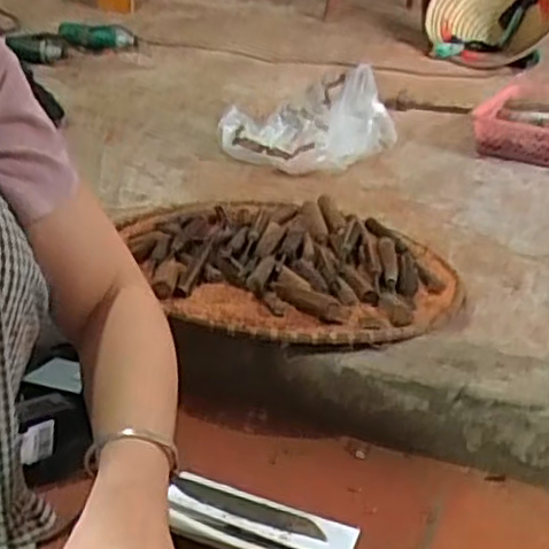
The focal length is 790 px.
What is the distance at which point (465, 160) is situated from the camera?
5.292ft

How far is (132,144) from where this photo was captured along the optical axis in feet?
5.353

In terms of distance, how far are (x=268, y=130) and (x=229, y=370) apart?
0.777m

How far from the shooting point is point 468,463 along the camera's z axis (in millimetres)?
896

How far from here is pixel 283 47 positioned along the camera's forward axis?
2383 mm

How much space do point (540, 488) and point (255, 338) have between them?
14.43 inches

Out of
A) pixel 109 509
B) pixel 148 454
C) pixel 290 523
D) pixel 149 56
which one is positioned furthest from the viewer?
pixel 149 56

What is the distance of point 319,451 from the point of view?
92.4cm

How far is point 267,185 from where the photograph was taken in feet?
4.960

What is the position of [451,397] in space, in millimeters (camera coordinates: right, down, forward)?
(204, 141, 885)

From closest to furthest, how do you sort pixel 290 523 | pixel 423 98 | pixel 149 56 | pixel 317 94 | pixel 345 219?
1. pixel 290 523
2. pixel 345 219
3. pixel 317 94
4. pixel 149 56
5. pixel 423 98

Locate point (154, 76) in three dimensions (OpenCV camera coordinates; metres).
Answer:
(-0.288, -0.476, 2.002)

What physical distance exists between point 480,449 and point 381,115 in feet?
2.997

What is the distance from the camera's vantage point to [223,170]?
5.117ft

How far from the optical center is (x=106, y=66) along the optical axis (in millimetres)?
2090

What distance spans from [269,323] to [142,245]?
0.296 m

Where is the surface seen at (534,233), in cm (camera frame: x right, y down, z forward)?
(47.2, -7.2, 142.5)

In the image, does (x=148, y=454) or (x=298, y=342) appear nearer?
(x=148, y=454)

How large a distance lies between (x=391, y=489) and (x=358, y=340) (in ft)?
0.574

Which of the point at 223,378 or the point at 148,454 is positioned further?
the point at 223,378

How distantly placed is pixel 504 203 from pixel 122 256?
1.069 metres

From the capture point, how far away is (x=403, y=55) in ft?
8.098

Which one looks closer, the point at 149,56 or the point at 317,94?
the point at 317,94
